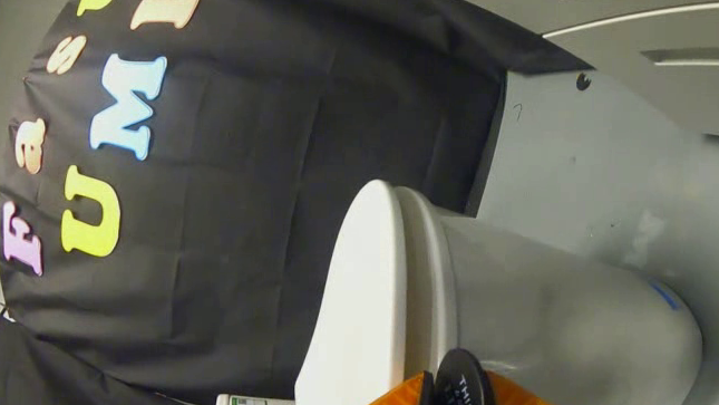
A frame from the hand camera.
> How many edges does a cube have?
A cube has 12 edges.
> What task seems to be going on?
Moving a toilet lid or seat
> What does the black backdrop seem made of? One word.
Fabric
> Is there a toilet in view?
Yes, a white toilet is in view.
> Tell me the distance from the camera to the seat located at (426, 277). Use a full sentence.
Looking through the camera, the seat located at (426, 277) is about 7.1 inches away.
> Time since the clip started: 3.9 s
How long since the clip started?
3.9 seconds
